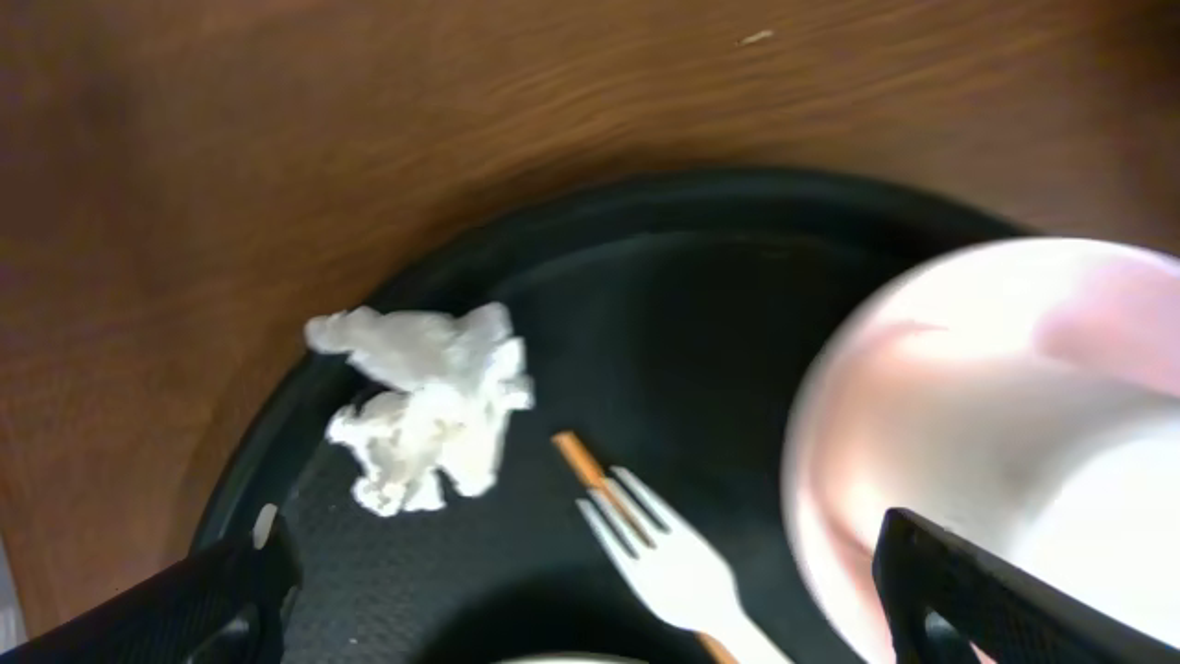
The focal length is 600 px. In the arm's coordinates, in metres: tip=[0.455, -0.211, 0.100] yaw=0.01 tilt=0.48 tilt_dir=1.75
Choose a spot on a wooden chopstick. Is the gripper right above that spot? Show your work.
Wooden chopstick: pixel (587, 471)
Going straight down, the gripper lands at: (616, 441)
Error right in the image ≈ -0.010 m
Error up in the image ≈ -0.010 m
Image right, in the arm's axes = (cos(yaw), sin(yaw)) = (cos(0.01), sin(0.01)) = (1.000, 0.010)
Image up, in the arm's axes = (-sin(yaw), cos(yaw)) = (-0.010, 1.000)
Move = error right × image right + error up × image up = -0.010 × (1.000, 0.010) + (-0.010) × (-0.010, 1.000) = (-0.010, -0.010) m
New position = tip + move = (0.455, -0.211) + (-0.010, -0.010) = (0.445, -0.221) m
Length of the move = √((-0.010)² + (-0.010)²) = 0.014 m
Lined up (within 0.02 m)? 0.014 < 0.02, so yes
